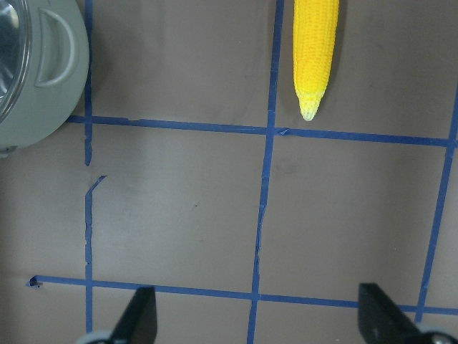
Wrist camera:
In the left-right direction, the corn at (315,16) is displaced from the claw by 80 millimeters to the right.
In the eye-in-hand camera, the up/down gap between the gripper's aim and the corn at (315,16) is 208 millimeters up.
